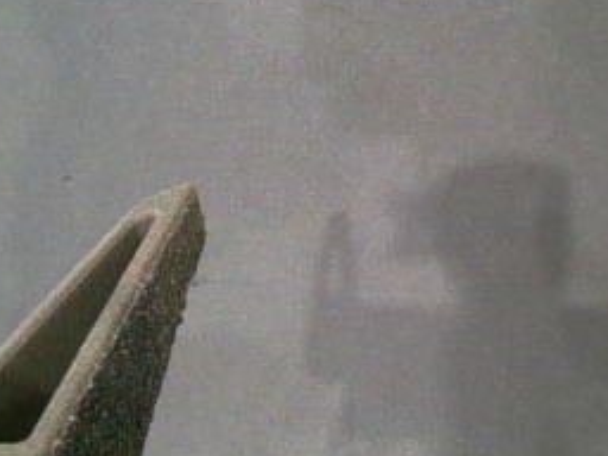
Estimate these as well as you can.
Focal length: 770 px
| straight-line distance the surface at (248, 281) to the surface at (409, 72) | 9.1 cm |
| depth to the surface at (409, 72) | 25.9 cm |
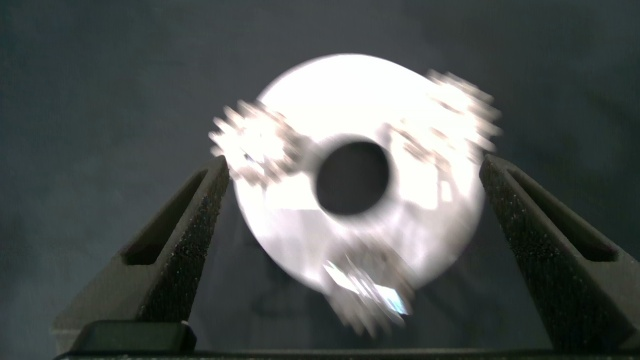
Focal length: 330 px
| straight-line distance the surface at (288, 175) to the surface at (618, 48) | 19.6 cm |
| depth to the surface at (618, 48) | 17.9 cm |
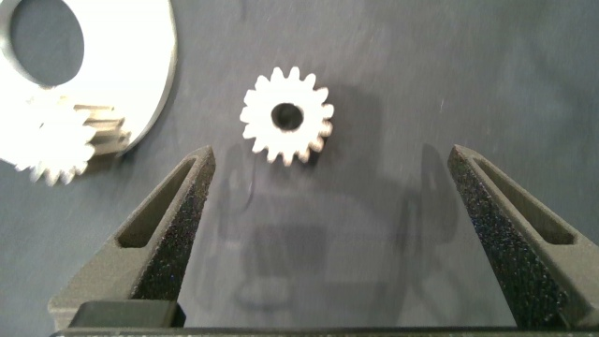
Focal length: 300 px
| straight-line distance the surface at (101, 175) to the surface at (513, 95) | 22.7 cm |
| depth to the surface at (524, 272) | 8.0 cm |
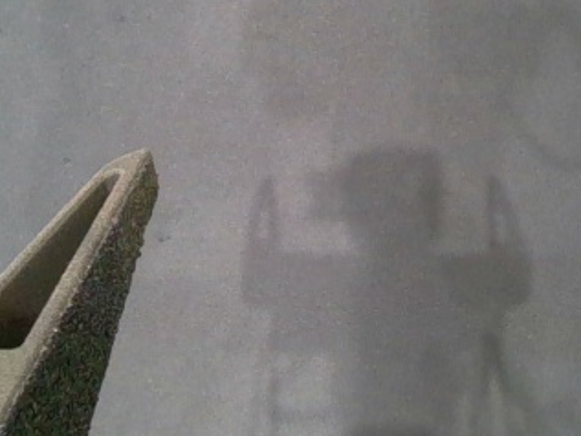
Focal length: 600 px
| straight-line distance the surface at (316, 61) to the surface at (21, 81) | 13.8 cm |
| depth to the surface at (21, 81) | 28.3 cm |
